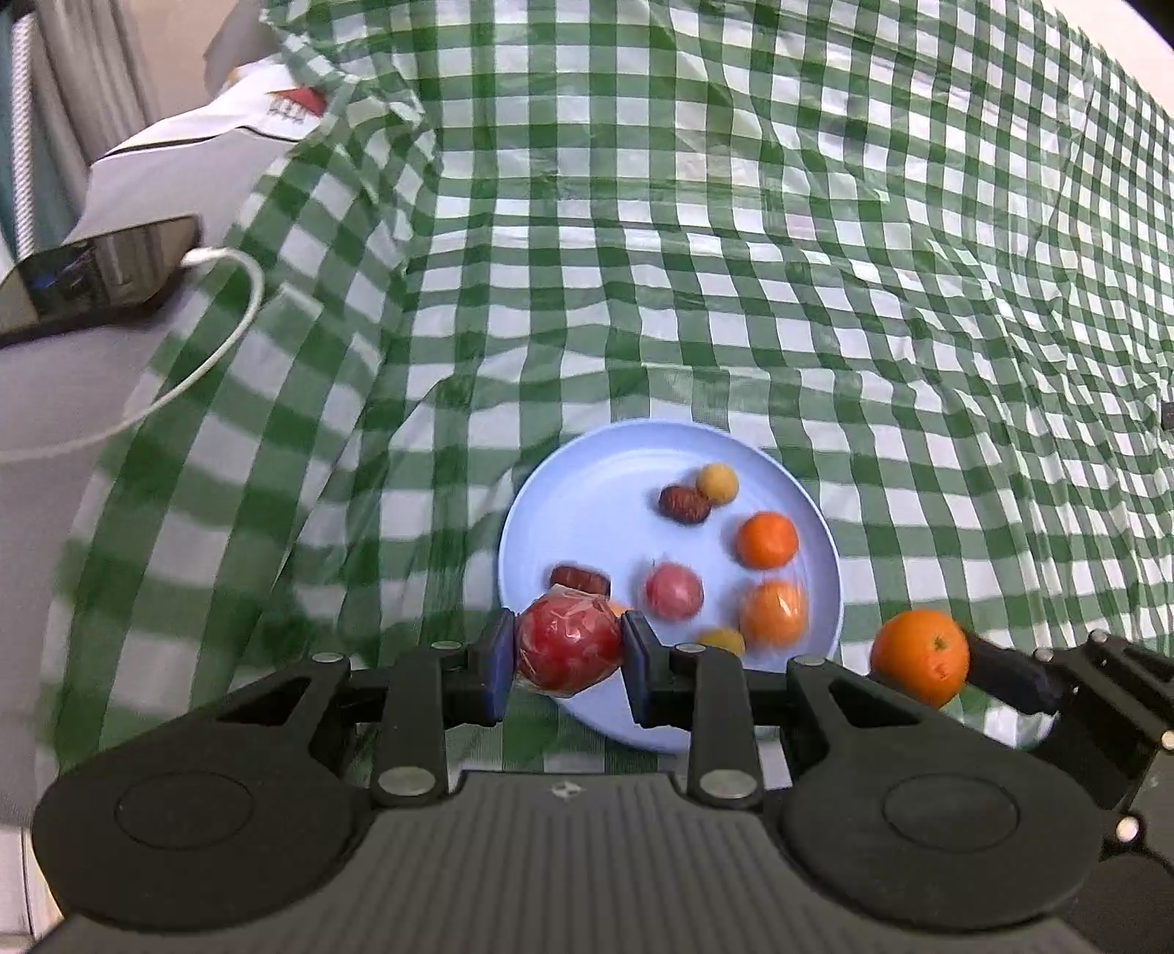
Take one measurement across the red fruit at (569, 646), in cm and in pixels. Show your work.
True size: about 2.9 cm
Edge pixels: (566, 590), (572, 693)
Size in the image = sqrt((572 - 566)^2 + (693 - 590)^2) = 103 px
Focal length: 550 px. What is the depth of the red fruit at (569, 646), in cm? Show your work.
Depth = focal length * true size / size in the image = 550 * 2.9 / 103 = 15.5 cm
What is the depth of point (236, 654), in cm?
18.3
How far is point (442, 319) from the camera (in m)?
0.403
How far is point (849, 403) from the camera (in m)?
0.393
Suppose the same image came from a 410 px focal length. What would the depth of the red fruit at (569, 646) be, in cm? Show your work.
Depth = focal length * true size / size in the image = 410 * 2.9 / 103 = 11.5 cm
